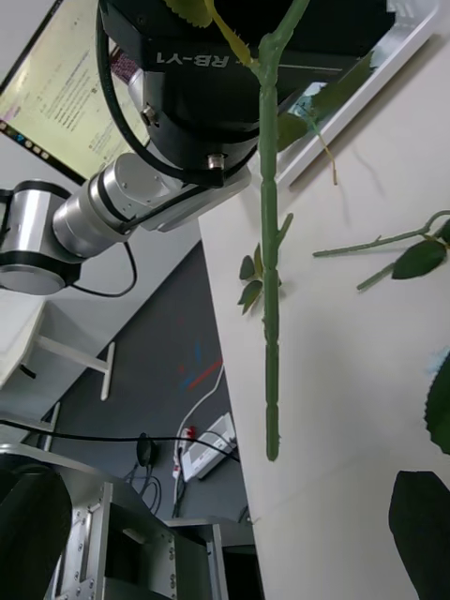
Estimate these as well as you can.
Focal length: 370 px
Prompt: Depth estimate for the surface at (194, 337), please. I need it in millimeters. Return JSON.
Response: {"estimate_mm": 2288}

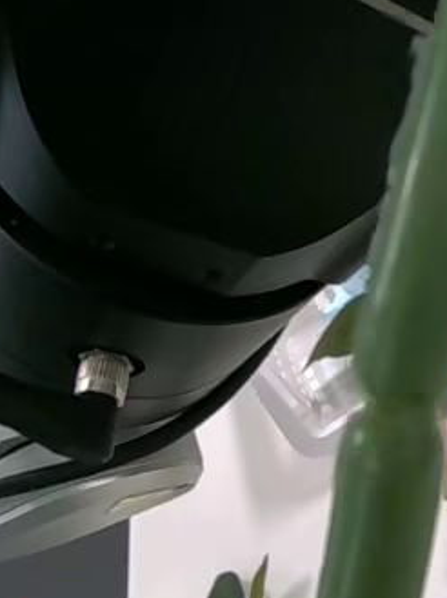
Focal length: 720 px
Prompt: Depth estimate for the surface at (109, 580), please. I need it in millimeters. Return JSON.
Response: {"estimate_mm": 2058}

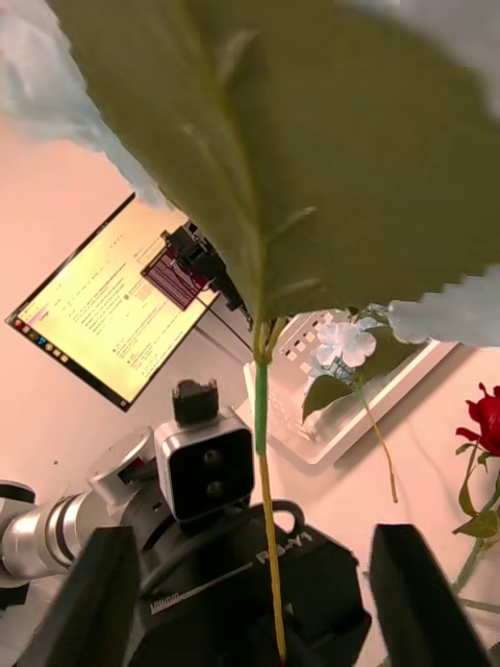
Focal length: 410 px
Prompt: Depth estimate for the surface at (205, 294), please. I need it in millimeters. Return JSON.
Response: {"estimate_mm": 2071}

